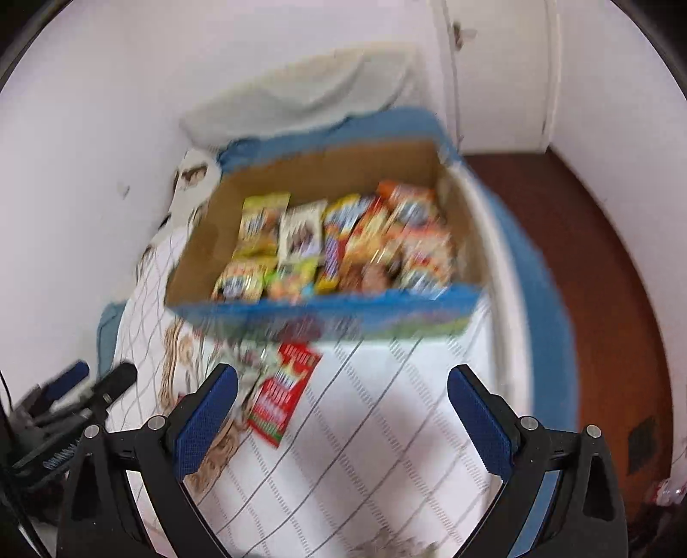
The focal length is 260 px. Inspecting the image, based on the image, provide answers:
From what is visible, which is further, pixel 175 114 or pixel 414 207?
pixel 175 114

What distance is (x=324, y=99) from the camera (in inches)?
43.63

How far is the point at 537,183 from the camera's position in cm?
125.9

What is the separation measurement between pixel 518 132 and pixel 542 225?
768 millimetres

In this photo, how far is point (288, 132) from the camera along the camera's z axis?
1239mm

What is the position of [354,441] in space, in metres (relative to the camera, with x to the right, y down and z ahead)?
(0.013, 0.149, 0.237)

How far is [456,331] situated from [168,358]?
40.4 centimetres

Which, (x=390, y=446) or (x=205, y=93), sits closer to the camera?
(x=390, y=446)

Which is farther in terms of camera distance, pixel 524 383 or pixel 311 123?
pixel 311 123

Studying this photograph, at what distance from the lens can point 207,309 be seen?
0.237 meters

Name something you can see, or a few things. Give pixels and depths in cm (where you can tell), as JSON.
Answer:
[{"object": "white diamond-pattern quilt", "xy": [365, 463], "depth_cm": 22.4}, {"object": "bear-print pillow", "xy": [193, 176], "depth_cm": 105.8}, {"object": "cardboard box", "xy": [309, 171], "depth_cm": 34.6}, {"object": "white door", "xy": [502, 73]}]

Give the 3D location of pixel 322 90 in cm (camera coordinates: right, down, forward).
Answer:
(-9.7, -101.6, 106.5)

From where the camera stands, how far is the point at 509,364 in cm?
22.9

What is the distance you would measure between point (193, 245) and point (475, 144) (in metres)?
1.849

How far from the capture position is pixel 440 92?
1.137 meters

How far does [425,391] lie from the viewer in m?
0.240

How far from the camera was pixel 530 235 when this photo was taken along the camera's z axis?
111.3cm

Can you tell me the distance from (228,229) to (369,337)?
0.237 meters
